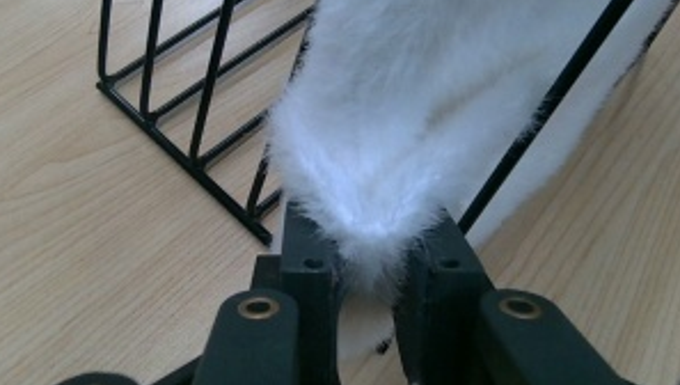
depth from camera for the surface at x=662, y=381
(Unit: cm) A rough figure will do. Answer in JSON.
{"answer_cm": 16}
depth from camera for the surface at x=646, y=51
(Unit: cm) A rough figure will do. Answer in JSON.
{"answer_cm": 23}
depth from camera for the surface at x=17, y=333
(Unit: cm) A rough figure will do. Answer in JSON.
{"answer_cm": 15}
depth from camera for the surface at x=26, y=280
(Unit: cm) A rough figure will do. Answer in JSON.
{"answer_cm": 16}
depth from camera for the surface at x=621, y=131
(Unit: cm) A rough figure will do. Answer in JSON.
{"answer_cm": 21}
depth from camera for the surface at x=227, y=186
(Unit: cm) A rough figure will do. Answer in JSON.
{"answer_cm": 19}
